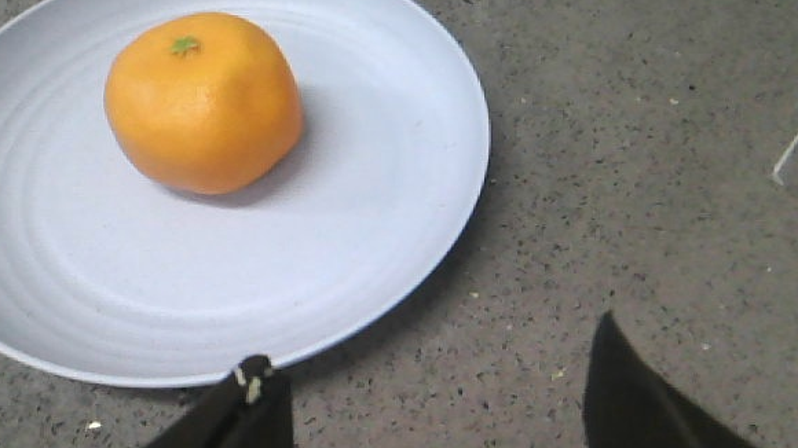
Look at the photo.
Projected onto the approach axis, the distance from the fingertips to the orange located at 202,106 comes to 146 mm.
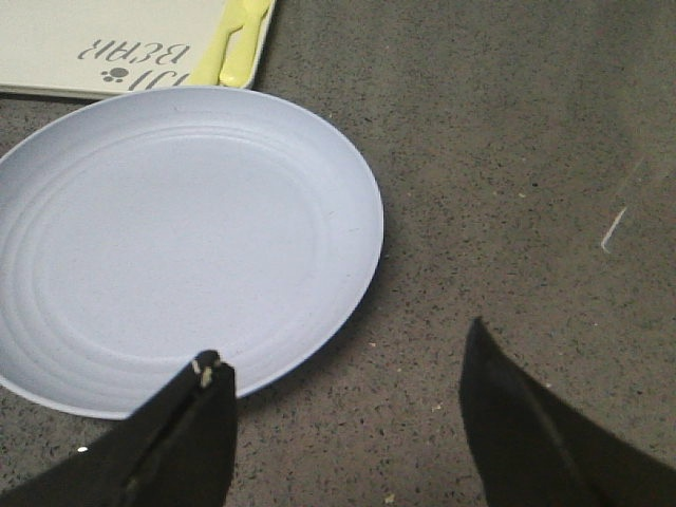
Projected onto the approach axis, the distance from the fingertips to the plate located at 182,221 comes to 203 mm.
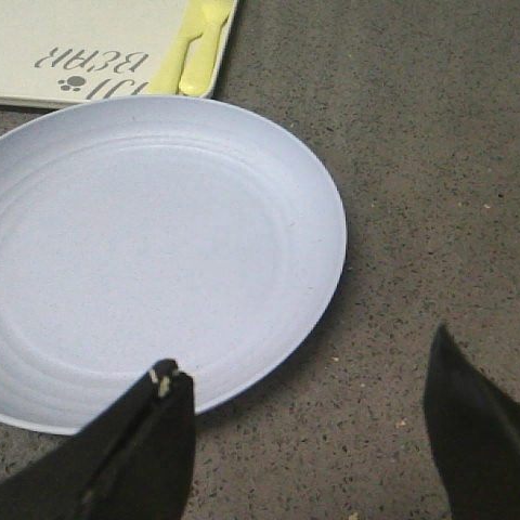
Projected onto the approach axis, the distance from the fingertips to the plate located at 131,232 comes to 203 mm.
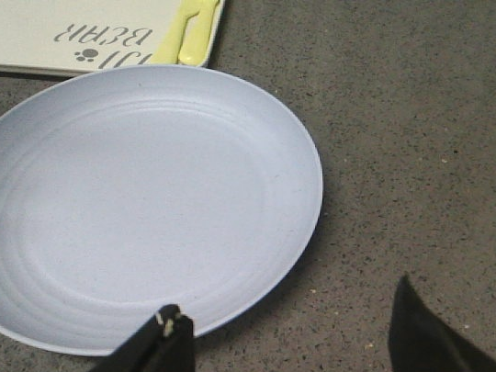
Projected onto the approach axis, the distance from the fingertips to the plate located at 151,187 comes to 200 mm.
